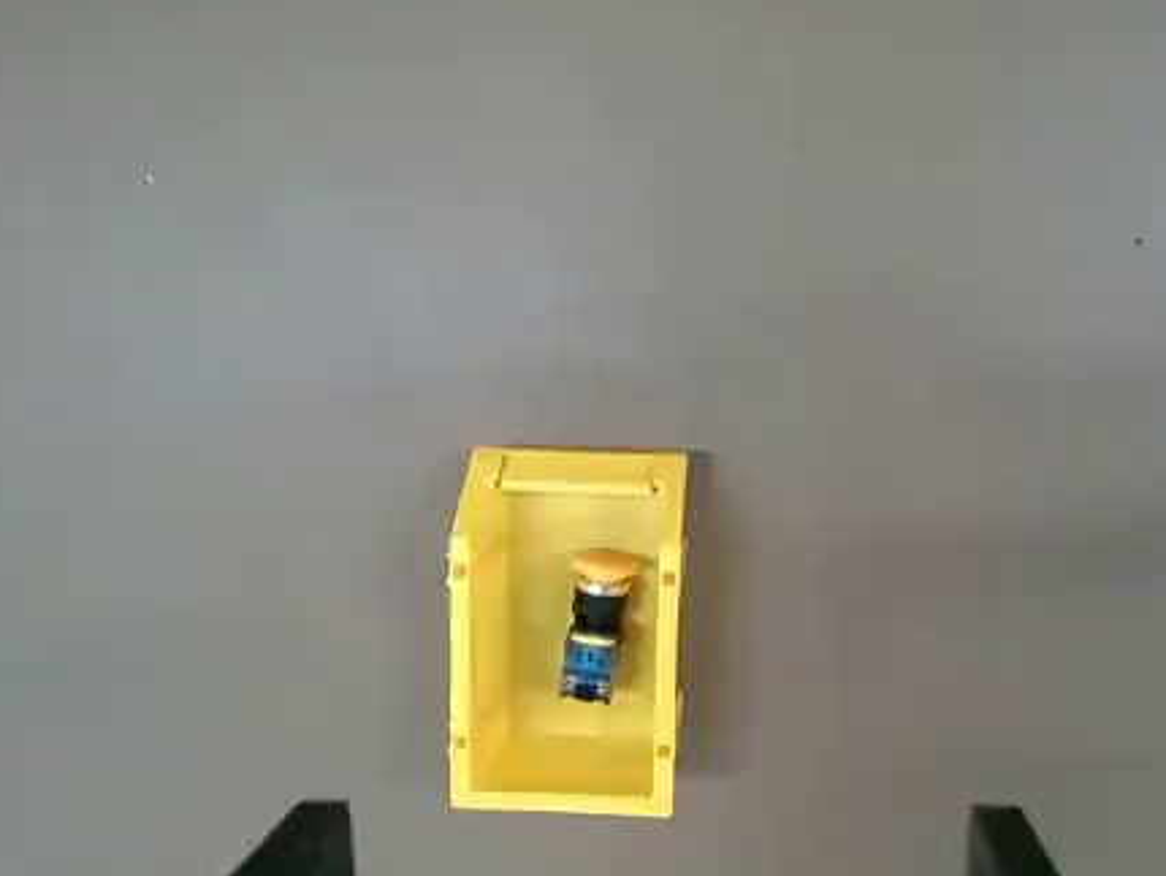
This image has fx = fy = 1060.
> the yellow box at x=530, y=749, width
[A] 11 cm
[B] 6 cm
A
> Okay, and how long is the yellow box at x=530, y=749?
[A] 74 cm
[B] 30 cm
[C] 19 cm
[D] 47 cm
C
